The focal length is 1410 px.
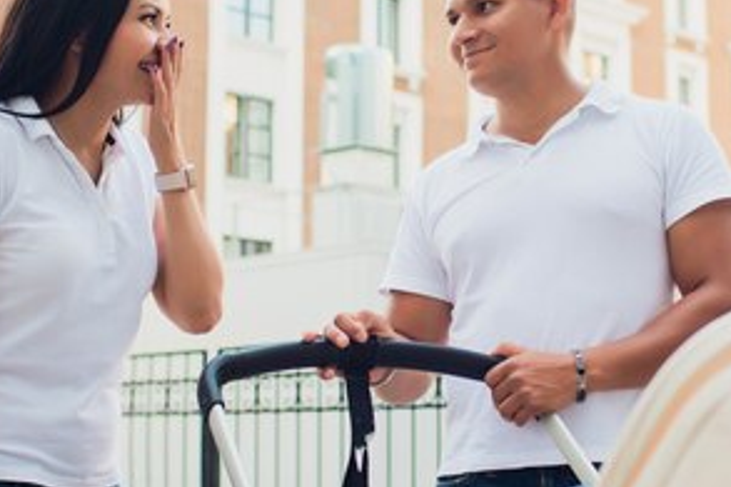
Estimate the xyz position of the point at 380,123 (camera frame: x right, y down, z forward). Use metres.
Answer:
(0.20, -1.56, 18.37)

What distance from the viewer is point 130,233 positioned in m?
2.45

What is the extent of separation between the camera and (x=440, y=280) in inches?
120

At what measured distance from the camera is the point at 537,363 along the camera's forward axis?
8.11ft

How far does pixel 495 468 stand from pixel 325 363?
42cm

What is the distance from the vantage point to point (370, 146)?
1687cm

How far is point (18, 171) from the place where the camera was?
2.28 metres

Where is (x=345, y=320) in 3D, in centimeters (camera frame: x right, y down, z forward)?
(-3, 14, 248)

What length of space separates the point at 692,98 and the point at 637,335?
37966 millimetres

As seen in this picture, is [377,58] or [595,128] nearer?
[595,128]

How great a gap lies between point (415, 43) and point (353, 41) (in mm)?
2168

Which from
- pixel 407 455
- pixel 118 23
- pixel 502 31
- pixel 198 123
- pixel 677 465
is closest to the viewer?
pixel 677 465

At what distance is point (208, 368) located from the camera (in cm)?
240

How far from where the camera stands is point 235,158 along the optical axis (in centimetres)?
2830

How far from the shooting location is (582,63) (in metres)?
36.2

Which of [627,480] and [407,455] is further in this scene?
[407,455]

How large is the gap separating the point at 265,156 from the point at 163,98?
26.3m

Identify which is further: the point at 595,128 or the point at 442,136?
the point at 442,136

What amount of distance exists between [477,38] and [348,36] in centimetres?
2800

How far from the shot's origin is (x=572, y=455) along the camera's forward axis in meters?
2.41

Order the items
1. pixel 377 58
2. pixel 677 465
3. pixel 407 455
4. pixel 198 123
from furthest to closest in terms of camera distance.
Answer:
pixel 198 123 > pixel 377 58 > pixel 407 455 > pixel 677 465

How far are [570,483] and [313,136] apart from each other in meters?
26.7

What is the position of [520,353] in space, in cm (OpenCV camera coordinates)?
(28, 20, 249)
